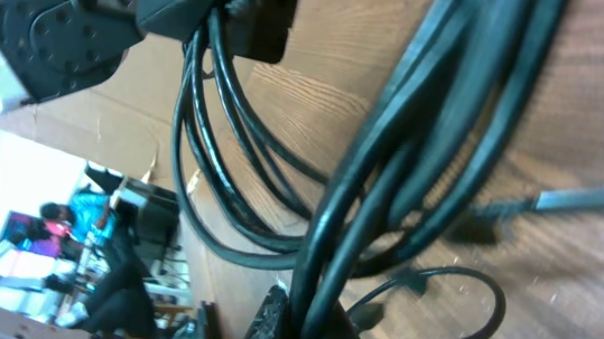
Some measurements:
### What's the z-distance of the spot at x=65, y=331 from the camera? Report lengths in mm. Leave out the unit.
349

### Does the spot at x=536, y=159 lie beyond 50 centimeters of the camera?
no

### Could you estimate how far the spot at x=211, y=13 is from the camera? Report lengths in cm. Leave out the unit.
14.1

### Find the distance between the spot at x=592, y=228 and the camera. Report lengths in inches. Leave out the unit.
7.4

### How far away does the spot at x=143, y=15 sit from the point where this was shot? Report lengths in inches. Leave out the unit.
5.9

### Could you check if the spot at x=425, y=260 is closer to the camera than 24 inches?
yes

